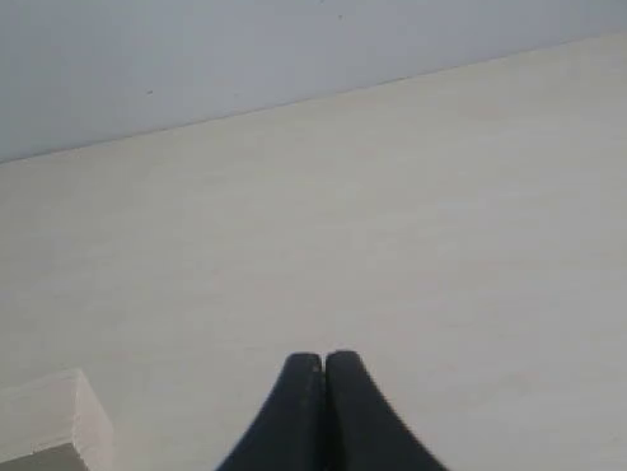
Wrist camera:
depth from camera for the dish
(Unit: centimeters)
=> I can't tell, because I don't see any dish.
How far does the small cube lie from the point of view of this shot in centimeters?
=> 28.1 centimetres.
